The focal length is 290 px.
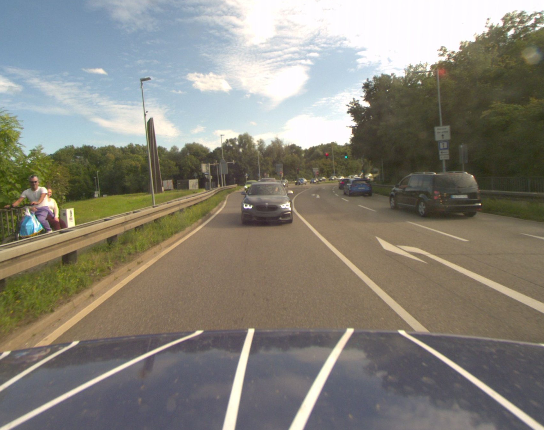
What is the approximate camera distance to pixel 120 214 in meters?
20.3

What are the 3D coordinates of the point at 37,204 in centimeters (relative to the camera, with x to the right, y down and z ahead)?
(-501, -21, 591)

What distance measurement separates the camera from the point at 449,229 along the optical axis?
29.8 feet

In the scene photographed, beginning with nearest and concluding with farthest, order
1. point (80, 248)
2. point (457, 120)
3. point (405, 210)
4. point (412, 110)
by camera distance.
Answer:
point (80, 248)
point (405, 210)
point (457, 120)
point (412, 110)

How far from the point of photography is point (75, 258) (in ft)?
13.9

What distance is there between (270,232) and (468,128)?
60.9ft

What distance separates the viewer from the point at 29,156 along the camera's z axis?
700 cm

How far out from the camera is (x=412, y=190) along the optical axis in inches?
468

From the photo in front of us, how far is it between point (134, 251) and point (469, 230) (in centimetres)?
904

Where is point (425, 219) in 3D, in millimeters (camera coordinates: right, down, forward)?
(5486, 120, 11021)

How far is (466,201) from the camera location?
977cm

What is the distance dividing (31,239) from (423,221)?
1124cm

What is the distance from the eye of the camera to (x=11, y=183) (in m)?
6.25

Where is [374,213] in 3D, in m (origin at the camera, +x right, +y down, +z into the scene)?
(4.42, -0.13, 13.15)

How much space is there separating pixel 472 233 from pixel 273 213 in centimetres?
582

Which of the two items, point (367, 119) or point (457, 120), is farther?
point (367, 119)

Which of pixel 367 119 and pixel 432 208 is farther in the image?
pixel 367 119

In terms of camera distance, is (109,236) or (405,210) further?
(405,210)

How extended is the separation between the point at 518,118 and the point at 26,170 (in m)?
19.8

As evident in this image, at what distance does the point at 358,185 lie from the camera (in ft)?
74.3

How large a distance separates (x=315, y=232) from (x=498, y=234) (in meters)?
4.74

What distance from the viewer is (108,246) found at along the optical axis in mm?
5298

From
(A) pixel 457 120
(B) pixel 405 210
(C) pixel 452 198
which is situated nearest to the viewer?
(C) pixel 452 198
